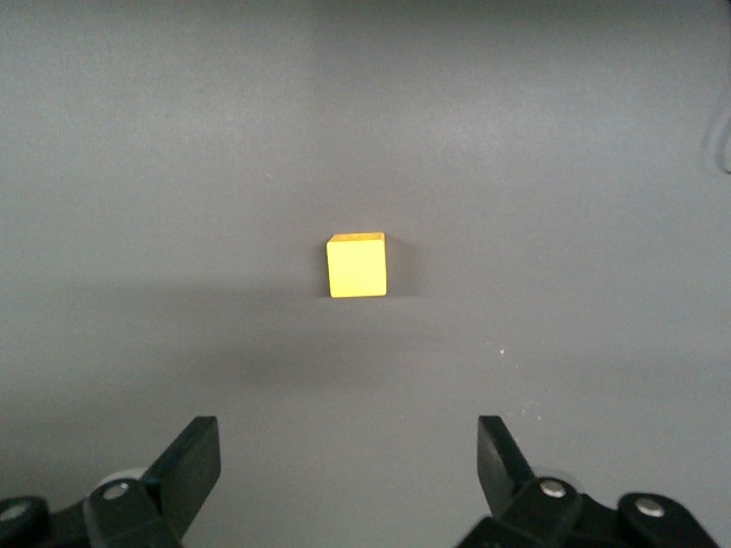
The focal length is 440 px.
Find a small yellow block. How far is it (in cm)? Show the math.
Pixel: (356, 256)
Edge pixels: (328, 266), (385, 263)
Apparent size = sqrt((385 - 328)**2 + (266 - 263)**2) = 57 px
Physical size ~ 4.8 cm
Distance from the camera = focal length * physical size / apparent size = 440 * 4.8 / 57 = 37.1 cm
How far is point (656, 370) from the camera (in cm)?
44.3
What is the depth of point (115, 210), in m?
0.427
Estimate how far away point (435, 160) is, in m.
0.409
